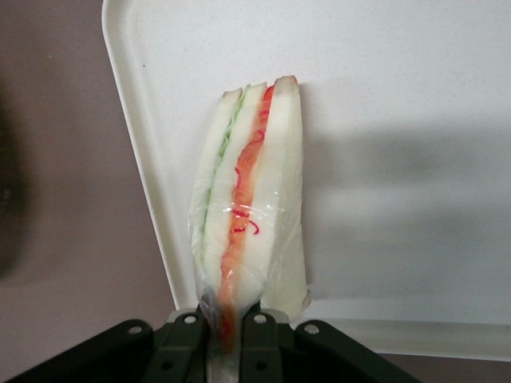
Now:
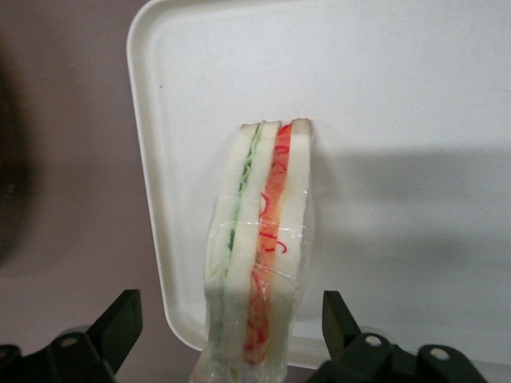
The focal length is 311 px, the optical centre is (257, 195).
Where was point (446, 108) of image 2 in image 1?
[456, 46]
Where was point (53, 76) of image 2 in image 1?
[32, 71]
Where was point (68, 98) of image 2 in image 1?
[51, 92]
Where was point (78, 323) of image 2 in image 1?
[90, 327]
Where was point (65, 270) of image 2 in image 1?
[70, 274]
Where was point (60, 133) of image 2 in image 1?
[47, 130]
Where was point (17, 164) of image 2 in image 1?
[9, 169]
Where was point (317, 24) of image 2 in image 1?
out of view
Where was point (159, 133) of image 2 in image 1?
[147, 116]
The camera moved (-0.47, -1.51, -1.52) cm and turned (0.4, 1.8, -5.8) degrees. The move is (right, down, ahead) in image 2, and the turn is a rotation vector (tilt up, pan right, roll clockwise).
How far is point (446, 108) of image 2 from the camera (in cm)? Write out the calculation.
In image 1: (456, 46)
Lens distortion: small
With the camera's turn undone = (456, 46) rotated by (-0.4, -1.8, 5.8) degrees = (455, 71)
Disparity in y = 71 − 108 = -37 px
Pixels from centre = 71 − 195 = -124 px
Depth = (focal length × move down − pixels from centre × move ahead) ÷ disparity = (311 × (-1.51) − (-124) × (-1.52)) ÷ (-37) = (-469.61 − 188.48) ÷ (-37) = -658.09 ÷ (-37) = 17.8 cm
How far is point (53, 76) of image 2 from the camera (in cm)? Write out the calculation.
In image 1: (32, 71)
Lens distortion: small
With the camera's turn undone = (32, 71) rotated by (-0.4, -1.8, 5.8) degrees = (32, 48)
Disparity in y = 48 − 76 = -28 px
Pixels from centre = 48 − 195 = -147 px
Depth = (focal length × move down − pixels from centre × move ahead) ÷ disparity = (311 × (-1.51) − (-147) × (-1.52)) ÷ (-28) = (-469.61 − 223.44) ÷ (-28) = -693.05 ÷ (-28) = 24.8 cm
